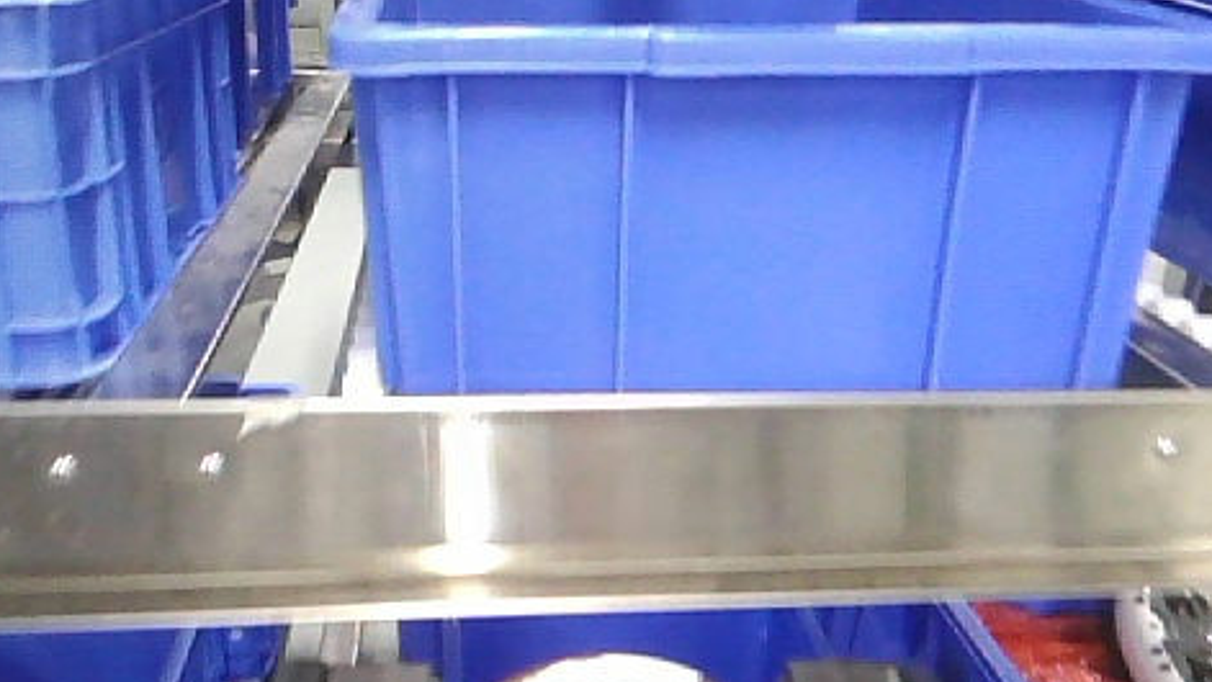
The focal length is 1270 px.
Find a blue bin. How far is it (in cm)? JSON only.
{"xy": [798, 165], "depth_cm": 51.0}
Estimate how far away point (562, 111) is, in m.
0.517
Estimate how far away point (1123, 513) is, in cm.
59.5
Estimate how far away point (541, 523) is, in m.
0.581
